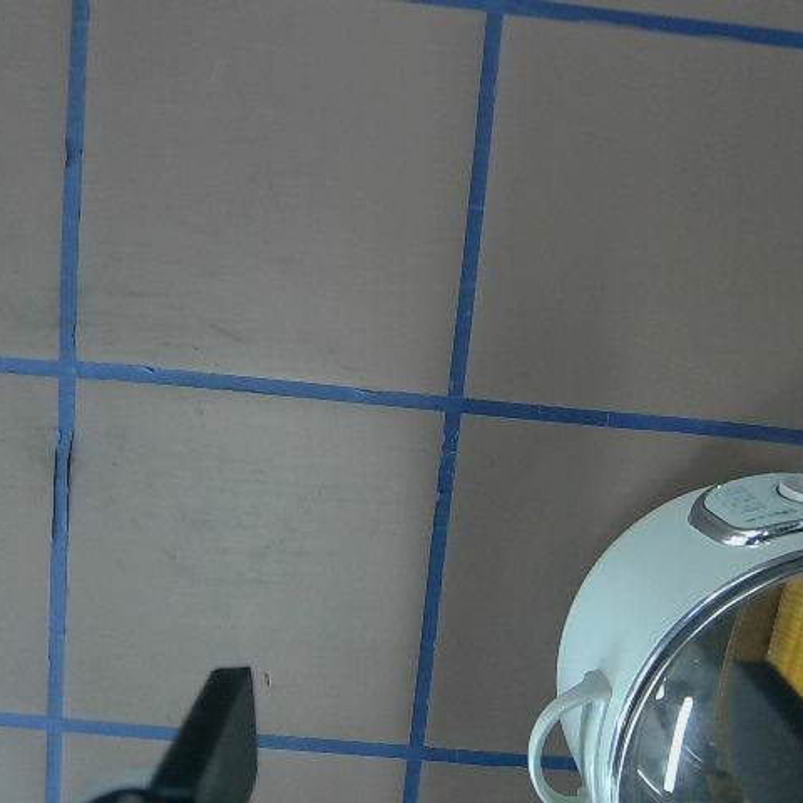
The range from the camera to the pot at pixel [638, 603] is 41.2 cm.
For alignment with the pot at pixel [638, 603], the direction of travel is right.
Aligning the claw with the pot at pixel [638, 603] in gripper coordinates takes 10.1 cm right and 7.5 cm down.
